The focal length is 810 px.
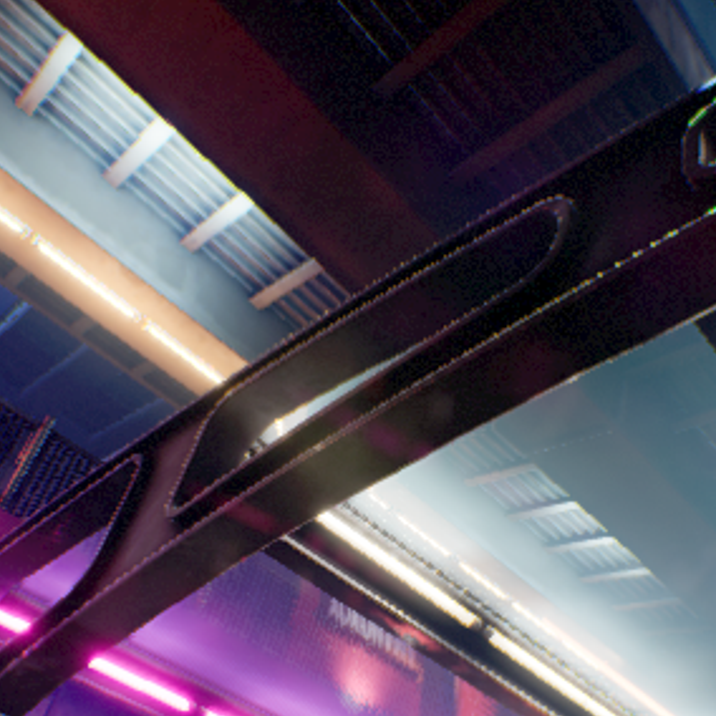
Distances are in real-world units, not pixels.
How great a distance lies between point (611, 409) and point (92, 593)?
12.3 metres

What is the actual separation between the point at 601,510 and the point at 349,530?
43.9 feet

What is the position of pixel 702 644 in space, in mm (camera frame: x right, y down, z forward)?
(10204, 8485, 22648)

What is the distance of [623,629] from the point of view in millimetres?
22956

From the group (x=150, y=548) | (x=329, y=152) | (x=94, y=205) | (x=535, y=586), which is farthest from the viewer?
(x=535, y=586)

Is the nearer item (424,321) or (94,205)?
(424,321)

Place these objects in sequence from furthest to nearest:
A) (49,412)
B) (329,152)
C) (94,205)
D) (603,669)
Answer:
(49,412), (603,669), (94,205), (329,152)

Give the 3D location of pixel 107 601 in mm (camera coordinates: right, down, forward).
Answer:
(-1287, 1257, 3988)

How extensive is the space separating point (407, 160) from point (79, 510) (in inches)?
346

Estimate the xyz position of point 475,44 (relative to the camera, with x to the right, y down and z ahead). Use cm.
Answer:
(164, -421, 1220)

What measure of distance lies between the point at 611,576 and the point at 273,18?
16421 millimetres

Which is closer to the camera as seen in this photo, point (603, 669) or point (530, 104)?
point (530, 104)

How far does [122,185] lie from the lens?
616 inches

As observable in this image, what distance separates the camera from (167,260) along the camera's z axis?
1602 centimetres

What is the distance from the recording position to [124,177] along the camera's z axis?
15481 millimetres

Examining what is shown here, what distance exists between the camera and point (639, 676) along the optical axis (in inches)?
912

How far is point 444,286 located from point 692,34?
10669 mm

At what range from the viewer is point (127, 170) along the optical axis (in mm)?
15323

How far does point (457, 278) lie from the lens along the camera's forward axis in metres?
3.51

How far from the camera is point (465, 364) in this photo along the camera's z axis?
288 cm

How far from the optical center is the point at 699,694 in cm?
2164

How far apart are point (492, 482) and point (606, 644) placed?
660 cm

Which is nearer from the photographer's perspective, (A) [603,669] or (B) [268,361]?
(B) [268,361]
